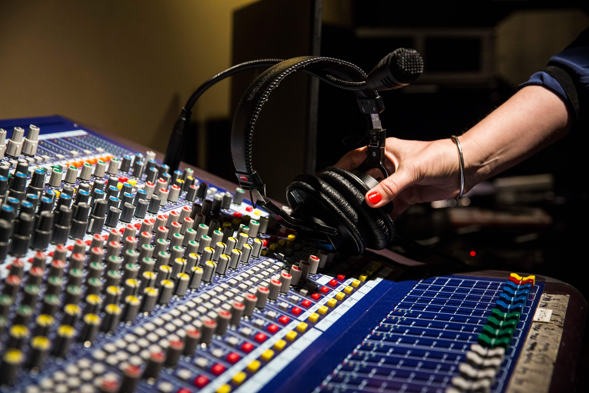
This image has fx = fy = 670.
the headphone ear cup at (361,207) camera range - 68.6 cm
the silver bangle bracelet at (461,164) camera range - 75.3 cm
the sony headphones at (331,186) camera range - 69.7 cm
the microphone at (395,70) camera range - 63.5 cm
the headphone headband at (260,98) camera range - 66.2 cm
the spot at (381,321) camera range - 63.0 cm
